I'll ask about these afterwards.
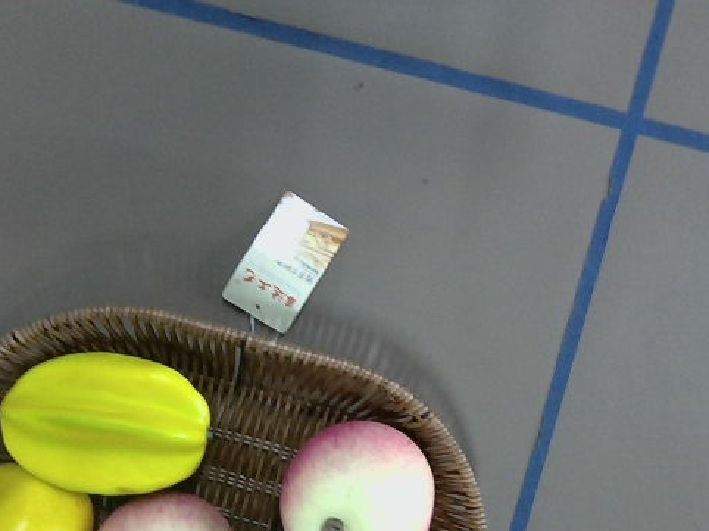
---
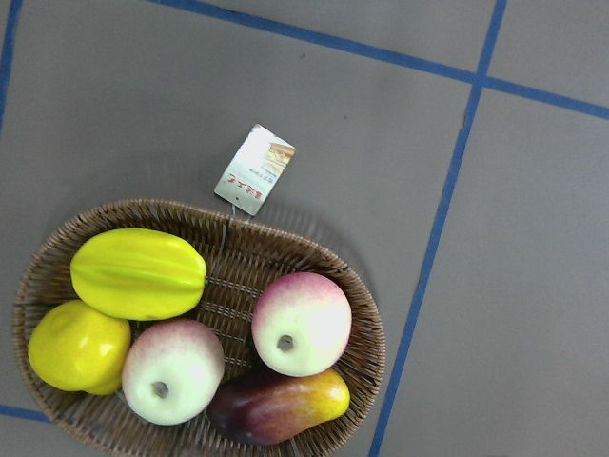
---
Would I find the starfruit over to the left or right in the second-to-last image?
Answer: Left
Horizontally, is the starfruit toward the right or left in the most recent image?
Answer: Left
